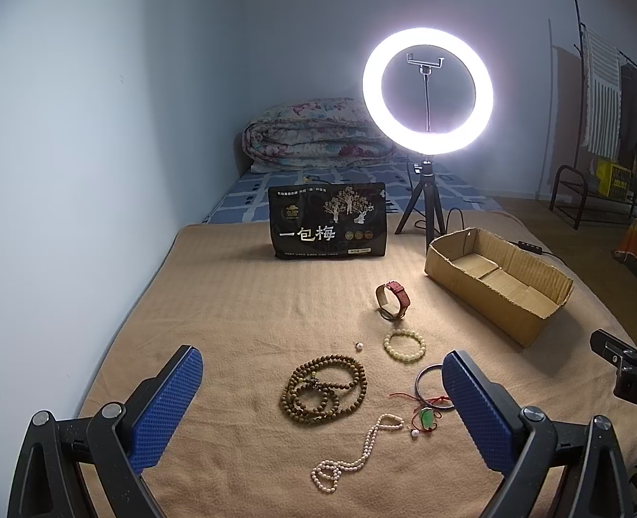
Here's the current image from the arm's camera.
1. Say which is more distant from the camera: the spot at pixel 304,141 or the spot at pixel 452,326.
the spot at pixel 304,141
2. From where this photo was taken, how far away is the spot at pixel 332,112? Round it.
approx. 1.16 meters
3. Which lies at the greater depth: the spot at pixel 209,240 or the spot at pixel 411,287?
the spot at pixel 209,240
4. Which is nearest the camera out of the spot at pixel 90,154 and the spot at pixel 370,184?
the spot at pixel 90,154
